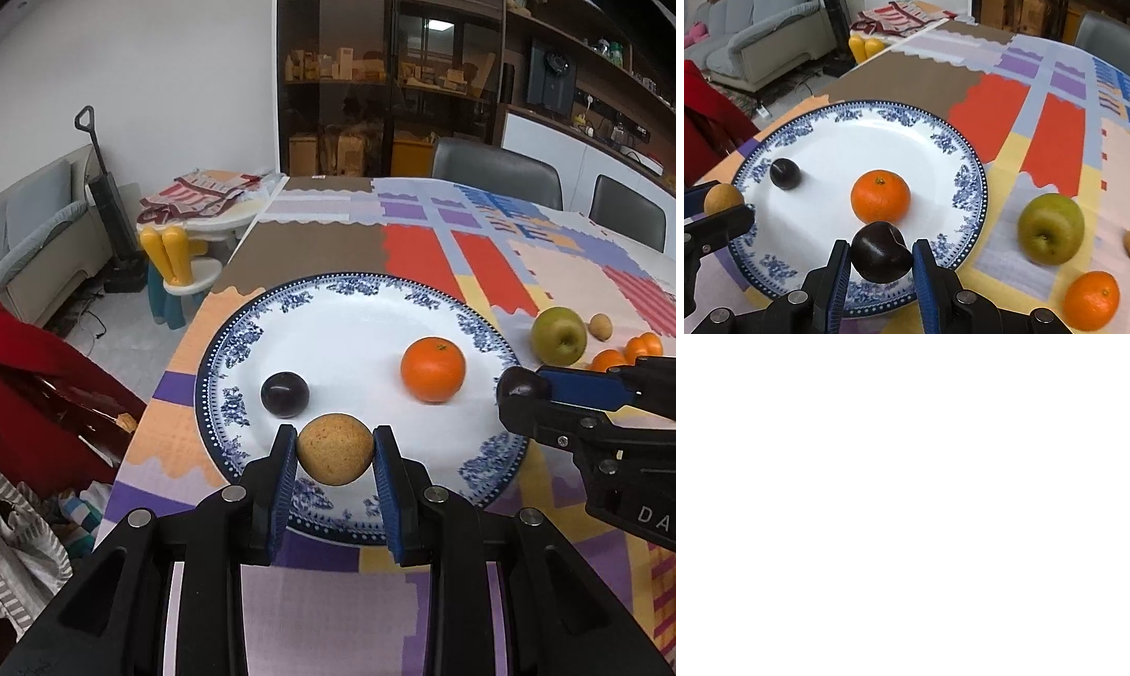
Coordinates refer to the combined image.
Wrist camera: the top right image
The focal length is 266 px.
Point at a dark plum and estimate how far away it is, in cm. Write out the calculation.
Pixel: (784, 173)
Endpoints: (772, 162), (797, 186)
Apparent size = √((797 - 772)² + (186 - 162)²) = 35 px
Real size ≈ 3.0 cm
Distance = focal length · real size / apparent size = 266 · 3.0 / 35 = 22.8 cm
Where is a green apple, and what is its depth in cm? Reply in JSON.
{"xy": [1050, 228], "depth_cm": 13.4}
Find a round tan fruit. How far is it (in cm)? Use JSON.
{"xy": [722, 197], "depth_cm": 13.6}
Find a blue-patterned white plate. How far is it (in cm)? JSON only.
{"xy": [842, 138], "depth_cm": 25.7}
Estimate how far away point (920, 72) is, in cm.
34.8
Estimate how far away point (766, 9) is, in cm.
181.8
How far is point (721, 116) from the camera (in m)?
0.382
